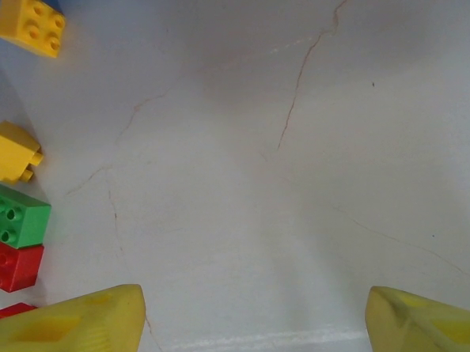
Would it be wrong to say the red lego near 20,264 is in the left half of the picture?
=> no
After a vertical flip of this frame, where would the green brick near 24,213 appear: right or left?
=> left
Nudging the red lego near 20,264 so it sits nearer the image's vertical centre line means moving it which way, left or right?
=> right
